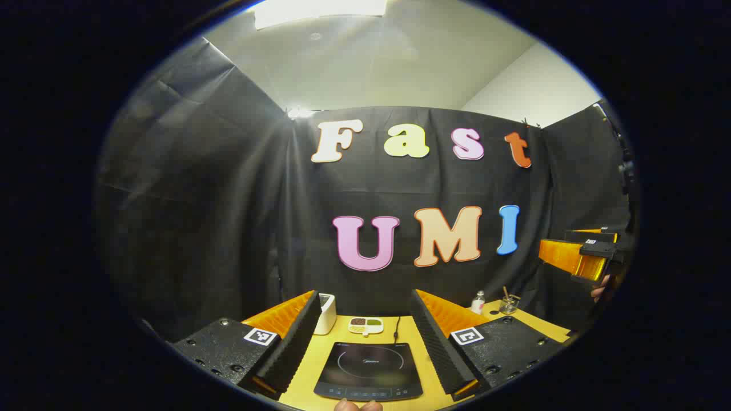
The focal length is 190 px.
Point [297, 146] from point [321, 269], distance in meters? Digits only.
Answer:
0.723
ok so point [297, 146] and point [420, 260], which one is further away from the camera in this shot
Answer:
point [297, 146]
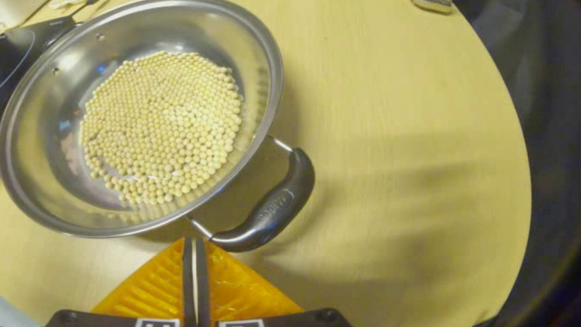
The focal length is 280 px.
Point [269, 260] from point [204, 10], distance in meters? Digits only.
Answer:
0.294
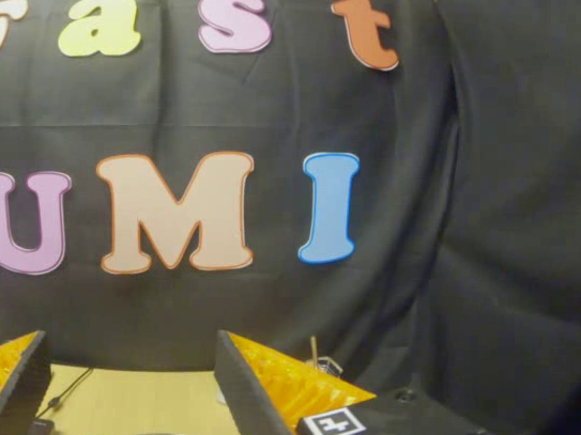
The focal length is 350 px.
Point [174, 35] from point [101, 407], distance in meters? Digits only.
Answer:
1.084
